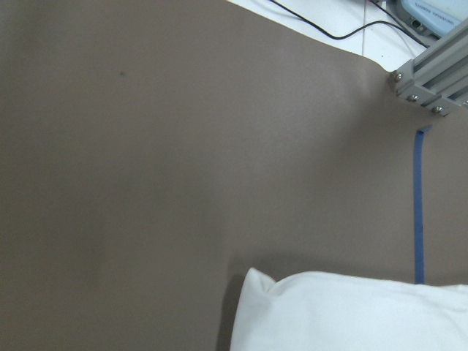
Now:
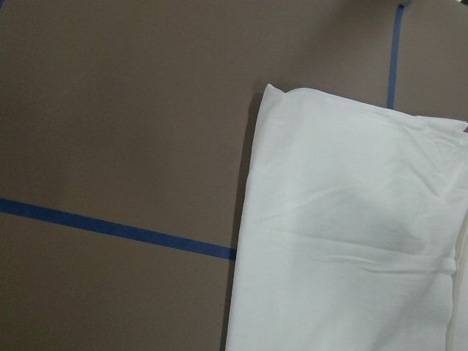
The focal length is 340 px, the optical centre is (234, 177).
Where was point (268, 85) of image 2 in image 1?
[251, 271]
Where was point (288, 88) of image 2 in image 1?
[281, 273]
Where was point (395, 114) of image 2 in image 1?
[429, 292]
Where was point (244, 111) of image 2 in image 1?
[213, 324]
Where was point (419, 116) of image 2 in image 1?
[459, 288]
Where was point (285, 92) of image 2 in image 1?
[276, 283]
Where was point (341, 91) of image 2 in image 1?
[354, 267]
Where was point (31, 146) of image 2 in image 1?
out of view
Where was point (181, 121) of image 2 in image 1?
out of view
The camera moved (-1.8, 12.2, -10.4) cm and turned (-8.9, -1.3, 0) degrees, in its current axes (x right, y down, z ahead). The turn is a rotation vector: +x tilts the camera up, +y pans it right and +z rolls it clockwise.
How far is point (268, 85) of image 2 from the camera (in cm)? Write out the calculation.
Match in image 1: (251, 271)
Lens distortion: small
With the camera's turn undone = (251, 271) rotated by (8.9, 1.3, 0) degrees = (258, 216)
Shift in y = 216 - 85 = 131 px
Pixels from centre = 216 - 177 = 39 px
Depth = (focal length * move down - pixels from centre * move ahead) / shift = (340 * 12.2 - 39 * (-10.4)) / 131 = (4148 - (-405.6)) / 131 = 4553.6 / 131 = 34.8 cm
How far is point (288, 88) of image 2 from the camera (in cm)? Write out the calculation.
Match in image 1: (281, 273)
Lens distortion: small
With the camera's turn undone = (281, 273) rotated by (8.9, 1.3, 0) degrees = (287, 218)
Shift in y = 218 - 88 = 130 px
Pixels from centre = 218 - 177 = 41 px
Depth = (focal length * move down - pixels from centre * move ahead) / shift = (340 * 12.2 - 41 * (-10.4)) / 130 = (4148 - (-426.4)) / 130 = 4574.4 / 130 = 35.2 cm
